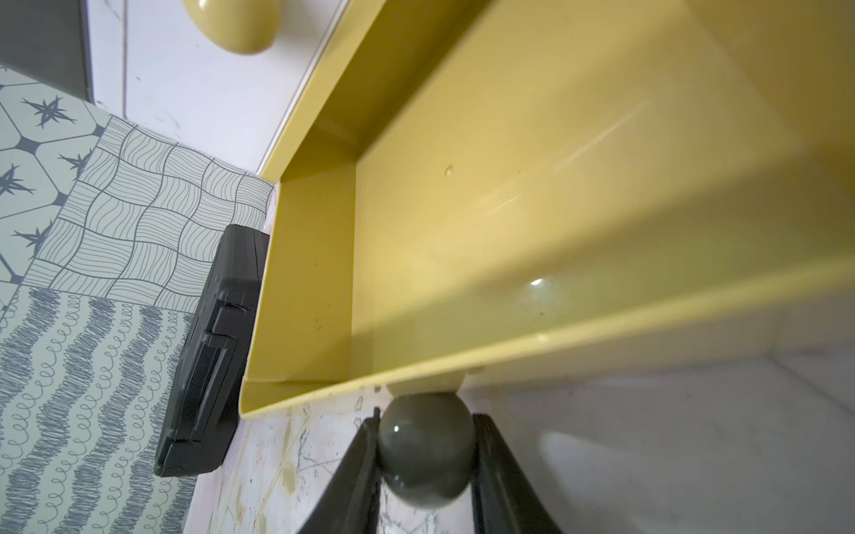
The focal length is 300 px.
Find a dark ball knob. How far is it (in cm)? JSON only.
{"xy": [425, 423], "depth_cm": 7.6}
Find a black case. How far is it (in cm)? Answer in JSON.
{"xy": [200, 421], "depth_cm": 31.8}
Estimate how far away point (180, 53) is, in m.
0.120
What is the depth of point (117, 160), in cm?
48.1
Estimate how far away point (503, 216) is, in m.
0.114
